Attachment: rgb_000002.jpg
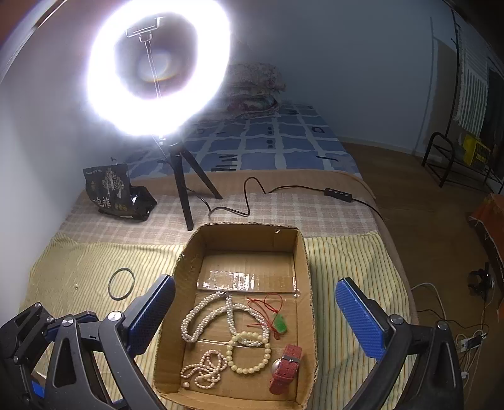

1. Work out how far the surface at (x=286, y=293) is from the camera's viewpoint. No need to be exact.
274 mm.
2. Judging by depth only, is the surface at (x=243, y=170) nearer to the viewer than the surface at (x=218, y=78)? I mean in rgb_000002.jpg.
Nope.
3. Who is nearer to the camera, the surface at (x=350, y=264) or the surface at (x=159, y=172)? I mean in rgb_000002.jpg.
The surface at (x=350, y=264).
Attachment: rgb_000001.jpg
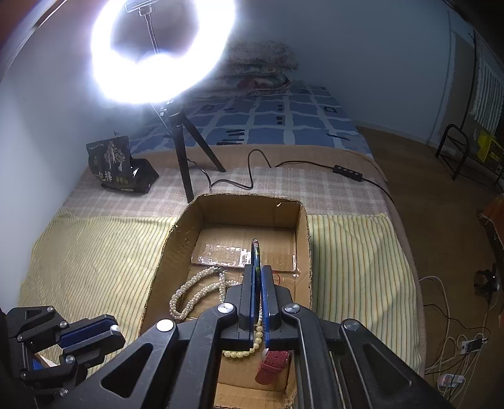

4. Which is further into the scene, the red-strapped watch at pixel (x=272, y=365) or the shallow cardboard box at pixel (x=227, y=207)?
The shallow cardboard box.
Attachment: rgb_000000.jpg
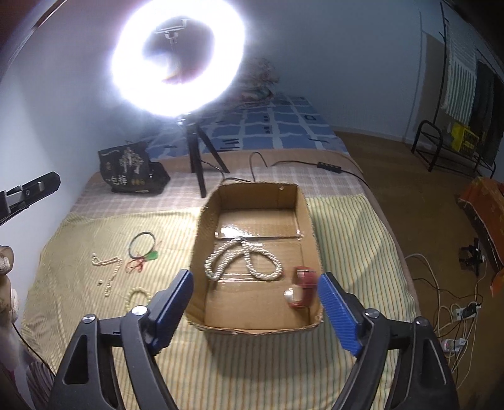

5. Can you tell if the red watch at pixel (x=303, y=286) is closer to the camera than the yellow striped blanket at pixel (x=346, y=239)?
Yep.
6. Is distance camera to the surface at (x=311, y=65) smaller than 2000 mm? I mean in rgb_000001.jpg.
Yep.
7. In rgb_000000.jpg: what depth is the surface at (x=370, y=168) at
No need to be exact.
1120 mm.
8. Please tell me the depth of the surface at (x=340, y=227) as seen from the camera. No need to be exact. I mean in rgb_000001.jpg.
299 mm.
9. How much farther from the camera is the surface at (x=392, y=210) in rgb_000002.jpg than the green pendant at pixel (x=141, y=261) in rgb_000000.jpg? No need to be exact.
540 mm.
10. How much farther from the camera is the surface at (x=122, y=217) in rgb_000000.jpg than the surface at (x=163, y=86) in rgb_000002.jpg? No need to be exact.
183 mm.
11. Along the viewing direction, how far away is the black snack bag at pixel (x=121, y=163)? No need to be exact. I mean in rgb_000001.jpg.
362 mm.
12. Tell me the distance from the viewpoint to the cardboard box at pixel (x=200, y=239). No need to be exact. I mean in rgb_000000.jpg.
300 mm.
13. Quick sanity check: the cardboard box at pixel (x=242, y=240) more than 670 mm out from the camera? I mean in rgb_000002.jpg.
Nope.
